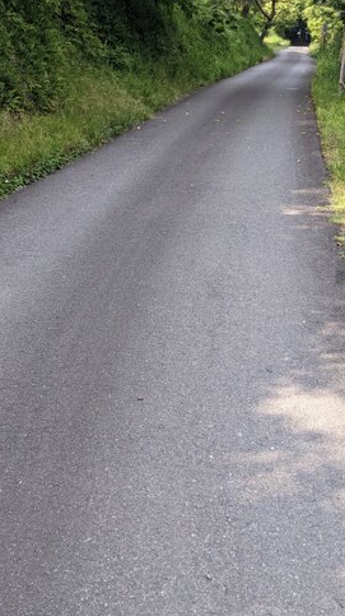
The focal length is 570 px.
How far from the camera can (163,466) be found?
3.07 meters

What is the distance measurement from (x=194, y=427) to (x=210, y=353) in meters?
0.89

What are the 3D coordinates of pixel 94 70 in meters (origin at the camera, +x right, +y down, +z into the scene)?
(-1.78, -5.39, 13.19)

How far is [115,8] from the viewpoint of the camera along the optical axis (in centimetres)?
1632

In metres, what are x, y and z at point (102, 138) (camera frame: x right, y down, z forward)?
(-1.34, -3.23, 10.99)

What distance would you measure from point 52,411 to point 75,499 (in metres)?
0.78

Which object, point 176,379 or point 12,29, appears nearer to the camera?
point 176,379

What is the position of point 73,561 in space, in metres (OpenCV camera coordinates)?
(-0.45, 1.15, 2.51)

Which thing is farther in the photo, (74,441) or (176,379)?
(176,379)

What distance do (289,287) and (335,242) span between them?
141 cm

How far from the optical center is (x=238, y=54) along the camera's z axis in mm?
28921

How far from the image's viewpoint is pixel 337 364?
4108 mm

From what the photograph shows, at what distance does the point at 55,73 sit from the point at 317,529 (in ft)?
35.4

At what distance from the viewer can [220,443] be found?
326 centimetres

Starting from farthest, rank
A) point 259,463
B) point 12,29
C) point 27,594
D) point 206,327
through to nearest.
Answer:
point 12,29 > point 206,327 > point 259,463 > point 27,594

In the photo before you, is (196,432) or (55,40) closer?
(196,432)

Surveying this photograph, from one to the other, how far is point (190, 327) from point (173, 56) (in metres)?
16.0

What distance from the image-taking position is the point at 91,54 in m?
13.7

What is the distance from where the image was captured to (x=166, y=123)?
1310 cm

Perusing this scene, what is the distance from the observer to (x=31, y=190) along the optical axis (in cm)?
788

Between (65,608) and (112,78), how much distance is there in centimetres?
1309

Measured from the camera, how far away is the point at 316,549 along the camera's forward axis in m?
2.62

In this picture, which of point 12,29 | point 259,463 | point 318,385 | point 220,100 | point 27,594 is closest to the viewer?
point 27,594
